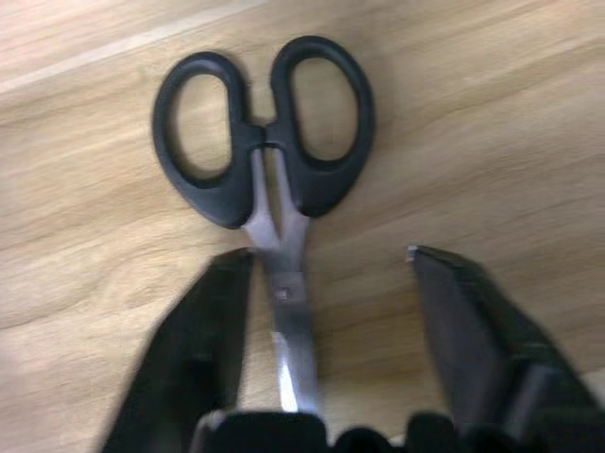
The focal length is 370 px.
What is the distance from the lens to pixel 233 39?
11.6cm

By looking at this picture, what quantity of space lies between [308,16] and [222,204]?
64 millimetres

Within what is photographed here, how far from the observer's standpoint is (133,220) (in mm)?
117

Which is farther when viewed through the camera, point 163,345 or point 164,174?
point 164,174

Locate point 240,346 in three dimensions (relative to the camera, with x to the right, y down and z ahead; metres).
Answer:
(-0.015, 0.029, 0.089)

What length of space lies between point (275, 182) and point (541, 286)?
3.26 inches

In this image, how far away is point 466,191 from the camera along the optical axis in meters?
0.109

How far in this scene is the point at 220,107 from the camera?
11.4cm

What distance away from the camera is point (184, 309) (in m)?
0.077

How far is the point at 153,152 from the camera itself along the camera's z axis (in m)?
0.117

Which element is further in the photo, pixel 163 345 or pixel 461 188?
pixel 461 188

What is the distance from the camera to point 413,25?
0.371 feet

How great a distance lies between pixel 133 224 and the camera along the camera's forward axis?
0.117 meters

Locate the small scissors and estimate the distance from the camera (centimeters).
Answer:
(267, 152), 11.2 centimeters

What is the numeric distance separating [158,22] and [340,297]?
0.346ft

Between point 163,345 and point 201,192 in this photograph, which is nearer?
point 163,345

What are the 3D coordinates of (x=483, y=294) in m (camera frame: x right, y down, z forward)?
(0.038, 0.014, 0.077)

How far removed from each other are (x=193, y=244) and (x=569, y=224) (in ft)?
0.367
